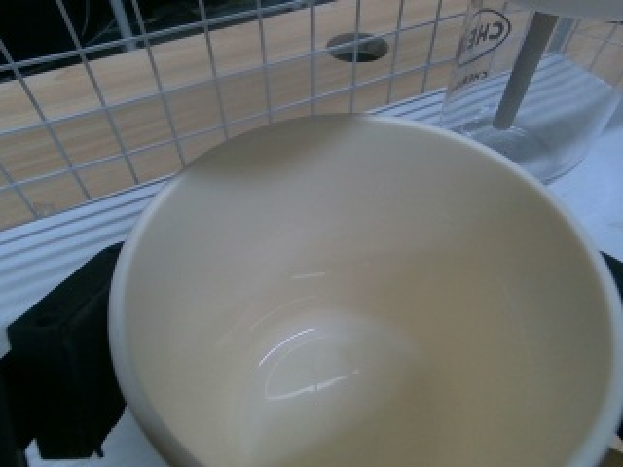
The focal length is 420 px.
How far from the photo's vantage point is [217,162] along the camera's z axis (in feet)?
0.283

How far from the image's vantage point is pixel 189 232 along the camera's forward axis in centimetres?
8.6

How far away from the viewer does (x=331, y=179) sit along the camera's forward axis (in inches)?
3.90

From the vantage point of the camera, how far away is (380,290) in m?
0.119

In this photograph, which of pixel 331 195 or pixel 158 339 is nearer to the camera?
pixel 158 339

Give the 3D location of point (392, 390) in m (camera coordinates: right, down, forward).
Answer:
(0.021, 0.041, 0.110)

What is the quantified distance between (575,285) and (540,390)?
0.020 metres

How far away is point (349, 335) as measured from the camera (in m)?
0.123

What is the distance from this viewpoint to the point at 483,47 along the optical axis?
0.171 meters

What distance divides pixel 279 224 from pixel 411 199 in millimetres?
32

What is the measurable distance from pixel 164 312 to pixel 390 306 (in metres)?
0.064

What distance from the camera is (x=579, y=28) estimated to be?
14.6 cm

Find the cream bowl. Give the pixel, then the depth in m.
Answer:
(357, 292), 0.122 m

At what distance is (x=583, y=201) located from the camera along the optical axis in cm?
20.5

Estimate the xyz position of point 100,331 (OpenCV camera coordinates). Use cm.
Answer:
(-3.6, 1.7, 7.0)

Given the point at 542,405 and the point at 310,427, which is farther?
the point at 310,427

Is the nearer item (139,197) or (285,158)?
(285,158)

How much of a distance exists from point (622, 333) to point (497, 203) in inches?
1.31

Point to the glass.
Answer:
[540, 88]
